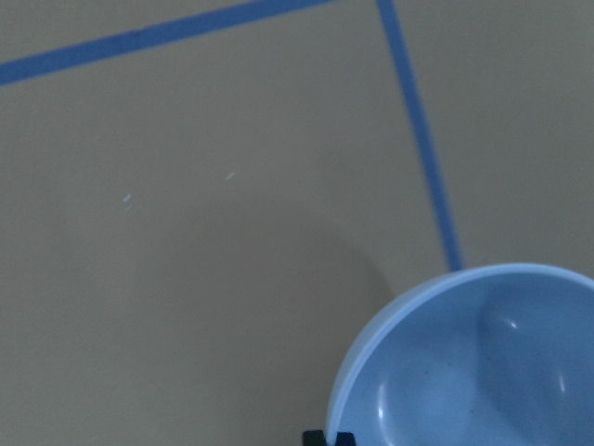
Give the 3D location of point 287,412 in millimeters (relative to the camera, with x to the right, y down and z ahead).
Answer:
(-5, 99, 229)

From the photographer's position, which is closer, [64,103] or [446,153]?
[64,103]

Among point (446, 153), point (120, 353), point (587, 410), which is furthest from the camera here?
point (446, 153)

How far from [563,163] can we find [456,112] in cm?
7.9

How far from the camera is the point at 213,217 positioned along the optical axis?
217mm

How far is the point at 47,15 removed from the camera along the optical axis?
199 mm

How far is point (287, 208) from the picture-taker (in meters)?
0.224

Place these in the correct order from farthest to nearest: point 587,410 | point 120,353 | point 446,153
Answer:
point 446,153
point 120,353
point 587,410

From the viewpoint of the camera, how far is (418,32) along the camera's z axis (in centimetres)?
23.9

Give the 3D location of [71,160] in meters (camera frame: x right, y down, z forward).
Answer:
(-0.106, -0.030, 0.203)

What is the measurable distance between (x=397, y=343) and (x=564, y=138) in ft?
0.559

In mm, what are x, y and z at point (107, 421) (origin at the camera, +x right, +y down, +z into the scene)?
(-93, 96, 211)

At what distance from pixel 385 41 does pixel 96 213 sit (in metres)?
0.174

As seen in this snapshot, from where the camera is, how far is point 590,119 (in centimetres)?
26.5

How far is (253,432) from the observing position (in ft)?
0.740

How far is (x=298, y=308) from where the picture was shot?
0.748 feet

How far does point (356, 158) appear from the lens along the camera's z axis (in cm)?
23.1

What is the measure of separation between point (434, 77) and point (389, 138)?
0.046 m

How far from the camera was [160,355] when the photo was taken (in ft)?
0.703

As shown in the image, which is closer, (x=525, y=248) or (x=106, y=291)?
(x=106, y=291)

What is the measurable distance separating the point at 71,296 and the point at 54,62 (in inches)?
4.34

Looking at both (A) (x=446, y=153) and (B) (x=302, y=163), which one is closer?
(B) (x=302, y=163)

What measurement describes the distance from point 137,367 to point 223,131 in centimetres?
12.4
